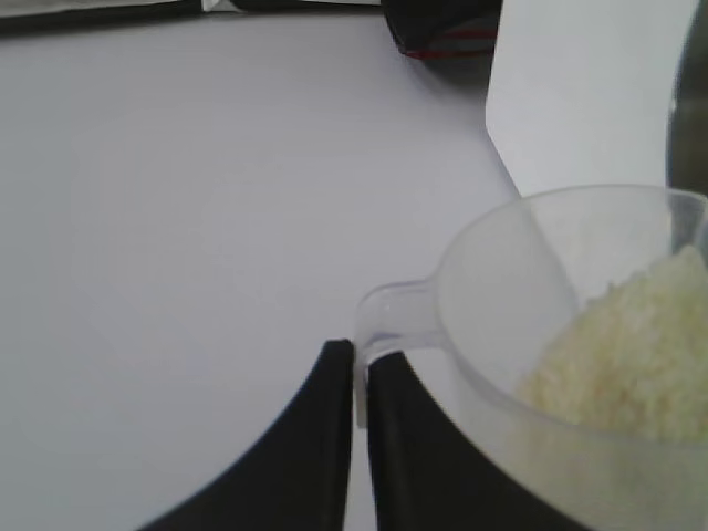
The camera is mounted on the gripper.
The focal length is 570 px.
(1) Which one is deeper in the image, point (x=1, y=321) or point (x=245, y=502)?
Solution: Point (x=1, y=321).
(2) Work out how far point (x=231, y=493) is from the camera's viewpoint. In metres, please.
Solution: It's 0.068 metres away.
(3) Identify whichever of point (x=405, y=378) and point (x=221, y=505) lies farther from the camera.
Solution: Point (x=405, y=378), I'd say.
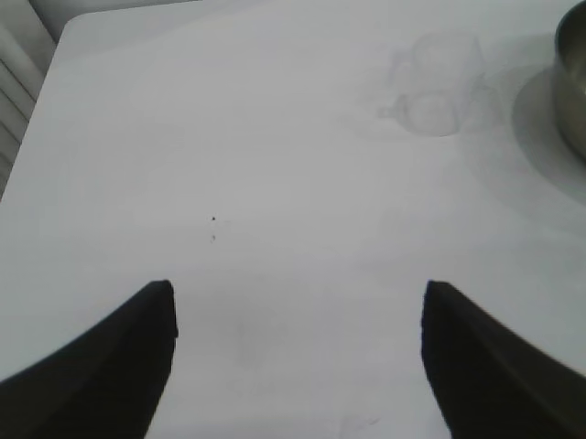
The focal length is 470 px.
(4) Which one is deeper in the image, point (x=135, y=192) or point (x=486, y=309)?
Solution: Point (x=135, y=192).
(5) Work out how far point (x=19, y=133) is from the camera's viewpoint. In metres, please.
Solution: It's 0.629 metres away.
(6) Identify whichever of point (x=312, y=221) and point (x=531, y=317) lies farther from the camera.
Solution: Point (x=312, y=221), I'd say.
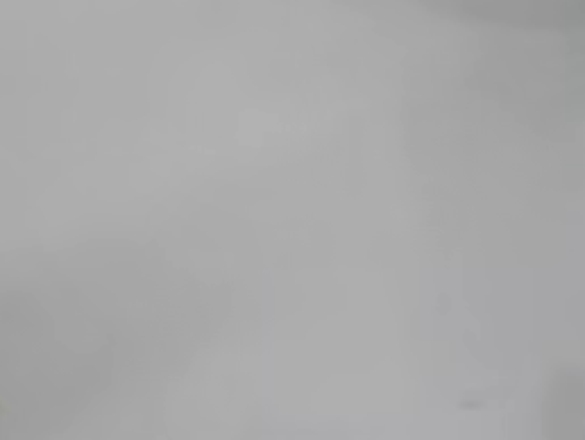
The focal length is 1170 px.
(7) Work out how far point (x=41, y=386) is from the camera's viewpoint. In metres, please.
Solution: It's 0.394 metres away.
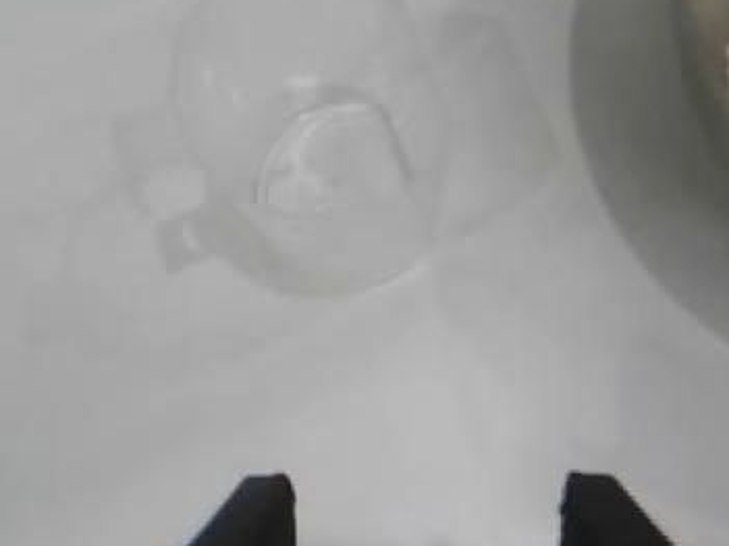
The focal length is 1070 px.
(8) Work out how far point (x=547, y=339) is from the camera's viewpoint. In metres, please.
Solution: It's 0.311 metres away.
